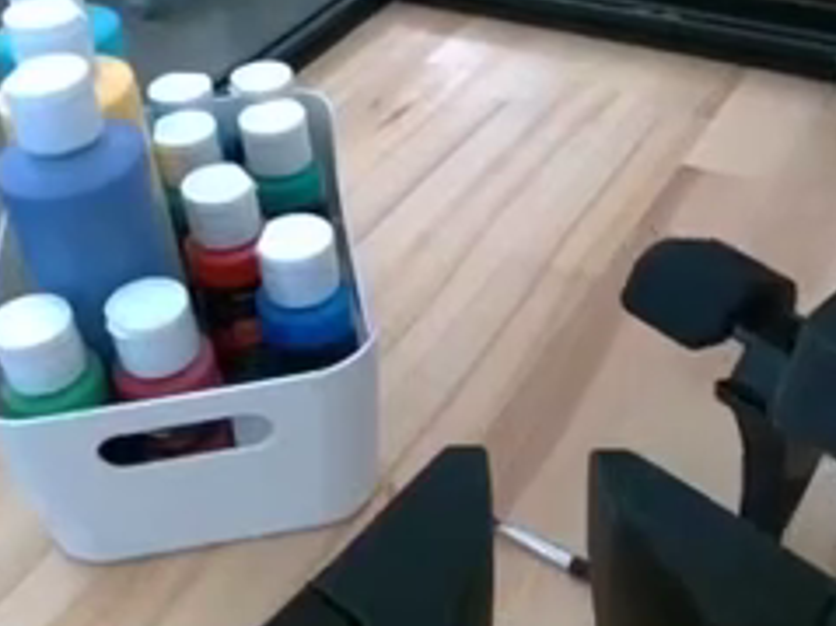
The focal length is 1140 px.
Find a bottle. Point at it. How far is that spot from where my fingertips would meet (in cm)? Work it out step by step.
Where the fingertips would meet: pixel (544, 509), depth ≈ 11.0 cm
Bottle: pixel (92, 229), depth ≈ 36.3 cm
Ahead = object depth − fingertip depth = 36.3 − 11.0 = 25.3 cm
Right of the fingertips ≈ -12.1 cm
Down from the fingertips ≈ -4.5 cm
Straight-line distance = √(ahead² + right² + down²) = √(25.3² + (-12.1)² + (-4.5)²) = 28.4 cm
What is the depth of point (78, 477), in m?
0.377
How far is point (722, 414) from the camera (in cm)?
45.2
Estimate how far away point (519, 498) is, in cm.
42.4
